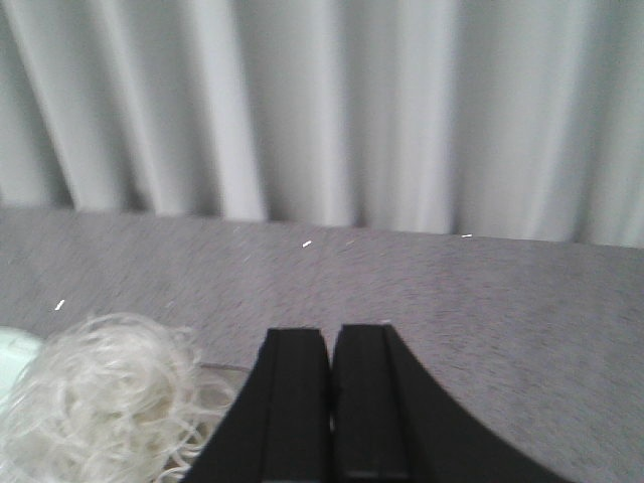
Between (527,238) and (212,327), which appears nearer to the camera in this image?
(212,327)

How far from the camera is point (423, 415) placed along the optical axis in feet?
0.247

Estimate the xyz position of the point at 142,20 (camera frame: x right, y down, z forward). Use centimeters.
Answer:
(-21.8, -25.9, 61.8)

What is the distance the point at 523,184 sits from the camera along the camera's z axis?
65.2 centimetres

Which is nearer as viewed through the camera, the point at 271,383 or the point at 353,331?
the point at 271,383

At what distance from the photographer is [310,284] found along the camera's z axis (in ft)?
1.957

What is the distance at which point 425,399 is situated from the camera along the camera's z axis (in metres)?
0.079

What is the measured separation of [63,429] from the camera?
0.331 m

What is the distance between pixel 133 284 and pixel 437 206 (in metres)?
0.404

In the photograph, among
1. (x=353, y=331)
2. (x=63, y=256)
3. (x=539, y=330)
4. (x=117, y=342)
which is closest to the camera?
(x=353, y=331)

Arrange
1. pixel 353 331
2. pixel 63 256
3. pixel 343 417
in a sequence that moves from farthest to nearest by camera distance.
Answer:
pixel 63 256 → pixel 353 331 → pixel 343 417

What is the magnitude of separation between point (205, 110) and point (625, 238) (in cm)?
58.1

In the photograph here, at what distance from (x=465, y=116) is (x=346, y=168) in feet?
0.536

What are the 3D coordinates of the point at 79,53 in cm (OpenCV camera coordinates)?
(-31.7, -23.3, 66.4)

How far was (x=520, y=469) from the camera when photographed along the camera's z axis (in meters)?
0.064

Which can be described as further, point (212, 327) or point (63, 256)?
point (63, 256)

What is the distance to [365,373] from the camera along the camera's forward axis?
9.2 cm

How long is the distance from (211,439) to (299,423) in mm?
13

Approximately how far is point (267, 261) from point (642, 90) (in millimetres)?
487

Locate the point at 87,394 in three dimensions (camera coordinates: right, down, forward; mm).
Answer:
(-156, 111, 337)

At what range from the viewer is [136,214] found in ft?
2.466

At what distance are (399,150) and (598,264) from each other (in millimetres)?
282

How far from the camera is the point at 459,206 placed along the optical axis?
0.684 m
